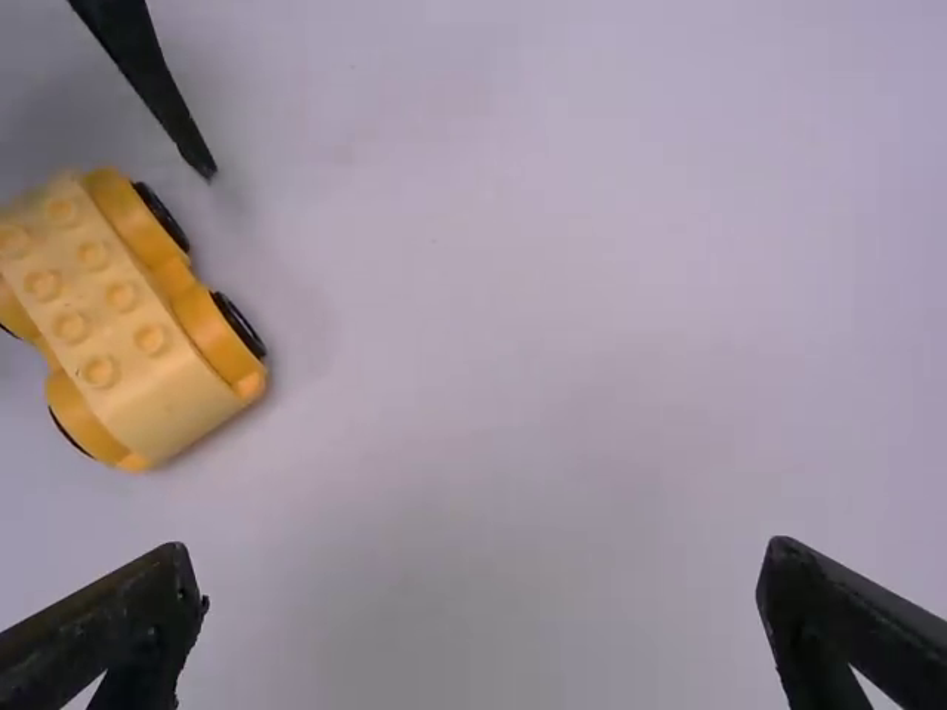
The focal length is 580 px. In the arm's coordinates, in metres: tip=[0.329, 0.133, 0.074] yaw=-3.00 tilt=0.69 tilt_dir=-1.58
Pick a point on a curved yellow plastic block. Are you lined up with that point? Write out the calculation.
Curved yellow plastic block: pixel (153, 369)
Spot straight below the gripper: (441, 532)
Gap right in the picture ≈ -0.086 m
Gap up in the picture ≈ 0.049 m
Picture right, in the arm's axes = (cos(yaw), sin(yaw)) = (cos(-3.00), sin(-3.00)) = (-0.990, -0.141)
Picture up, in the arm's axes = (-sin(yaw), cos(yaw)) = (0.141, -0.990)
Move = gap right × picture right + gap up × picture up = -0.086 × (-0.990, -0.141) + 0.049 × (0.141, -0.990) = (0.092, -0.036) m
Goal = tip + move = (0.329, 0.133) + (0.092, -0.036) = (0.421, 0.097) m
Distance to move = √(0.092² + (-0.036)²) = 0.099 m
Lined up (within 0.02 m)? 0.099 ≥ 0.02, so no
